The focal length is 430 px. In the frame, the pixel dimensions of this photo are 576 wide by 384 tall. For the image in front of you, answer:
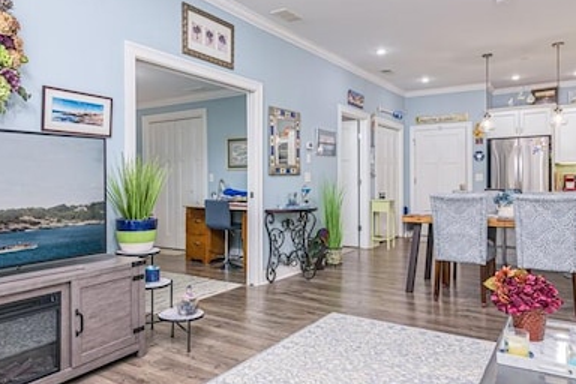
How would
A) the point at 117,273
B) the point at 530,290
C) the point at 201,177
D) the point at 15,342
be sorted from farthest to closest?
the point at 201,177 > the point at 117,273 > the point at 15,342 > the point at 530,290

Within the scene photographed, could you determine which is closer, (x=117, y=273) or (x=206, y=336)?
(x=117, y=273)

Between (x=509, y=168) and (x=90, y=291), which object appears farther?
(x=509, y=168)

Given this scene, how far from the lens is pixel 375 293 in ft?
14.2

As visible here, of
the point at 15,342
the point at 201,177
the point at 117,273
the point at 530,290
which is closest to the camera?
the point at 530,290

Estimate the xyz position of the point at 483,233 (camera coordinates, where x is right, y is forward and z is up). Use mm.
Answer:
(1795, 3975, -374)

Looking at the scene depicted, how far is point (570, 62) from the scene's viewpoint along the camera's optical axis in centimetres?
620

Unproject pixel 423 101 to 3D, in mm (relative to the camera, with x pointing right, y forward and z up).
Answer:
(2634, 8306, 1774)

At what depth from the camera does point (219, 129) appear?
674 centimetres

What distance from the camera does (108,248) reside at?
10.00ft

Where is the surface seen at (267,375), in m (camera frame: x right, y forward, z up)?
(-0.12, 2.53, -1.07)

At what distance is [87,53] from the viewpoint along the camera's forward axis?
287cm

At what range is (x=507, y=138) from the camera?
7521 mm

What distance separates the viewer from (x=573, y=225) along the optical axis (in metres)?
3.51

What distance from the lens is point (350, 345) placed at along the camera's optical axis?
2.99m

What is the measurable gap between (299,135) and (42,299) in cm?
355

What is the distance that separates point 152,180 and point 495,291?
7.24 feet

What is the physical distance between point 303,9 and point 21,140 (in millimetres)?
2998

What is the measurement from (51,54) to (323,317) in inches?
110

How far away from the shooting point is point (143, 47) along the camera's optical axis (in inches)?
128

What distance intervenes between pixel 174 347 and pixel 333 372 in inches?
44.5

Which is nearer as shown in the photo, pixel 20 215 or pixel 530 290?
pixel 530 290

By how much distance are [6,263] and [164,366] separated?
1097 mm
